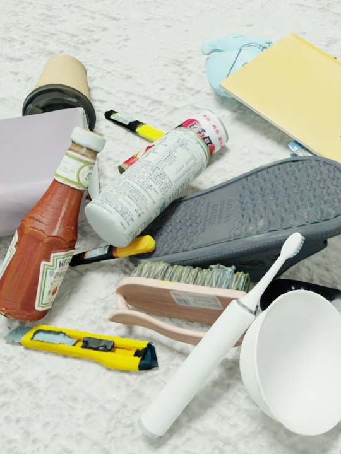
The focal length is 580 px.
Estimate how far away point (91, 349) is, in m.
0.578
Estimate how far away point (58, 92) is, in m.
0.747
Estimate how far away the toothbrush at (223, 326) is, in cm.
51.0
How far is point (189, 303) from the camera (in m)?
0.536
